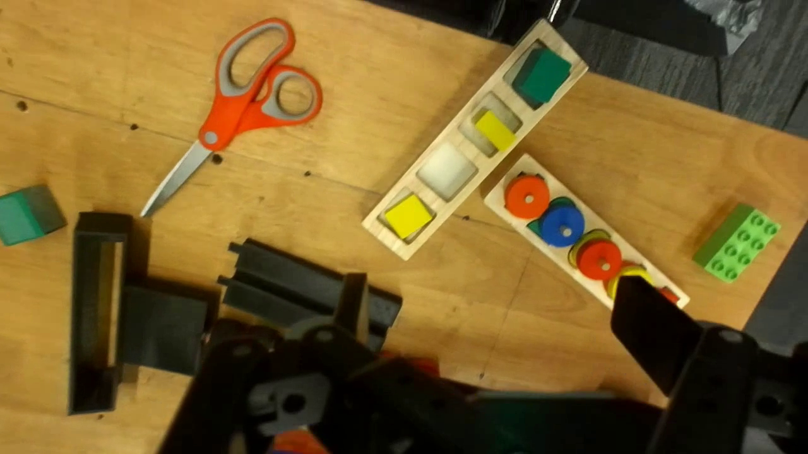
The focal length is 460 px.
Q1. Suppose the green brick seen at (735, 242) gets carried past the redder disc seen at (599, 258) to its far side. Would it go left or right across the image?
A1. left

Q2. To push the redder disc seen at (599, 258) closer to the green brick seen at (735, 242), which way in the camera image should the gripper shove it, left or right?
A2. right

